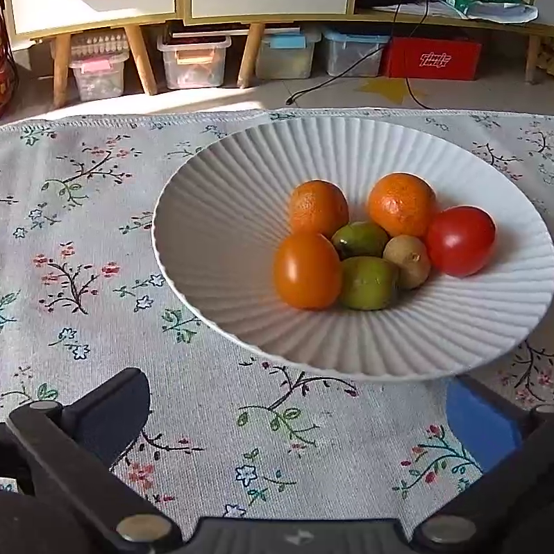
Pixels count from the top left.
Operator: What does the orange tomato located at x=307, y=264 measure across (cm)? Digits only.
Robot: 3.2
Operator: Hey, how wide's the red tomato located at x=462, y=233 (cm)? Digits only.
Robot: 3.5
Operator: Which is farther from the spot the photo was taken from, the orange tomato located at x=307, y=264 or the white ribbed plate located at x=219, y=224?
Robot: white ribbed plate
